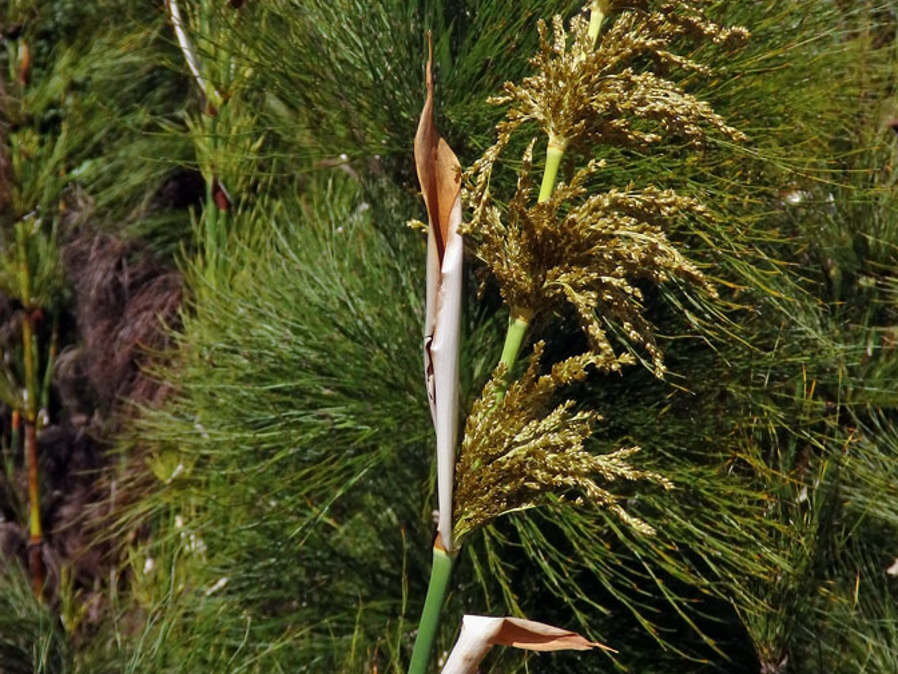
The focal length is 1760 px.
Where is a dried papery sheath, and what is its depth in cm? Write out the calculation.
Pixel: (442, 294)
Opposite edges: (428, 64), (452, 550)
Apparent span = √((452 - 428)² + (550 - 64)²) = 487 px
Actual span ≈ 14.3 cm
Depth = focal length × actual span / apparent span = 1760 × 14.3 / 487 = 51.7 cm
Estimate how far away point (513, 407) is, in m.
0.567
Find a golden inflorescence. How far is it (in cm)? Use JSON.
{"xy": [616, 88], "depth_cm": 58.5}
